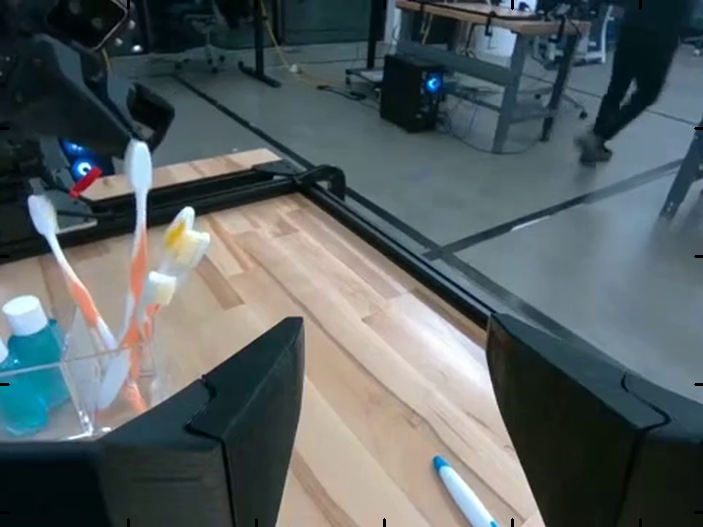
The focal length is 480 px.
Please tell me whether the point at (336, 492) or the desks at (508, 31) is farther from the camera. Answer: The desks at (508, 31).
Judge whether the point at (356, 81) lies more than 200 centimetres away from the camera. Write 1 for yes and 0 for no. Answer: 1
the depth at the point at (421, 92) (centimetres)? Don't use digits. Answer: Three hundred forty-one centimetres.
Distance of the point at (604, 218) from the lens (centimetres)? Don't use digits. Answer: Two hundred sixty centimetres.
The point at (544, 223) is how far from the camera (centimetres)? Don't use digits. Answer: Two hundred fifty-two centimetres.
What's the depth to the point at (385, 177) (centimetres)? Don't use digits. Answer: Two hundred ninety-one centimetres.
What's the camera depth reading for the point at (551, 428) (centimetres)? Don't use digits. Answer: Eight centimetres.
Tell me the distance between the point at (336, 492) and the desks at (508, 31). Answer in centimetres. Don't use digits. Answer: Three hundred forty-one centimetres.
